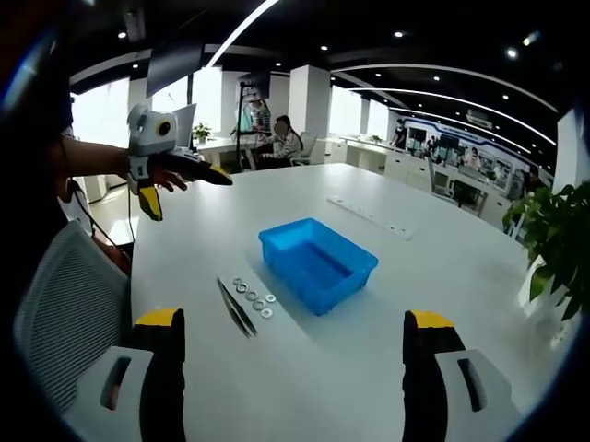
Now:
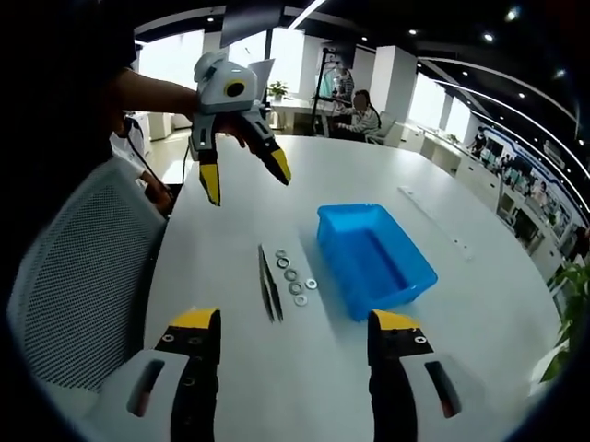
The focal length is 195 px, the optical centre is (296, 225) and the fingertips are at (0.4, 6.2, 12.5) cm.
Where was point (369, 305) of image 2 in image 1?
[324, 299]
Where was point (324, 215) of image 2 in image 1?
[266, 239]
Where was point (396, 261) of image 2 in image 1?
[338, 258]
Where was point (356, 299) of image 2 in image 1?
[313, 299]
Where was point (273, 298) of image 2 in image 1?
[243, 318]
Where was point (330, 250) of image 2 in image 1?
[278, 266]
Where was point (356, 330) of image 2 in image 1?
[322, 324]
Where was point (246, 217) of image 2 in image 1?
[197, 257]
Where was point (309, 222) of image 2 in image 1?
[253, 249]
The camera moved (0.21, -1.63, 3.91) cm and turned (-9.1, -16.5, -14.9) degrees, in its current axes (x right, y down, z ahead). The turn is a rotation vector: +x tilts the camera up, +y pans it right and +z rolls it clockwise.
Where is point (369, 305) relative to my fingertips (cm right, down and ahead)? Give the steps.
Same point in image 1: (324, 299)
Lens distortion: too large to triangulate
Depth ≈ 17.1 cm
Right of the camera ≈ 7.2 cm
Down from the camera ≈ 7.9 cm
Offset = (right, down, depth) - fingertips = (7.2, 7.9, 17.1) - (0.4, 6.2, 12.5) = (6.8, 1.7, 4.6) cm
Between the fingers? no
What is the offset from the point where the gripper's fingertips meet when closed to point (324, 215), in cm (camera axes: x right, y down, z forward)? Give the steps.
Same point in image 1: (266, 239)
Lens distortion: small
With the camera's turn undone = (266, 239) rotated by (9.1, 16.5, 14.9) degrees = (323, 207)
Disparity in y = 207 - 215 = -8 px, too small to triangulate
Depth ≈ 27.1 cm
Right of the camera = (x - centre x) * depth / focal length = (324 - 296) * 27.1 / 195 = 3.9 cm
Down from the camera = (y - centre y) * depth / focal length = (215 - 225) * 27.1 / 195 = -1.4 cm
Offset = (right, down, depth) - fingertips = (3.9, -1.4, 27.1) - (0.4, 6.2, 12.5) = (3.5, -7.6, 14.6) cm
Between the fingers? no
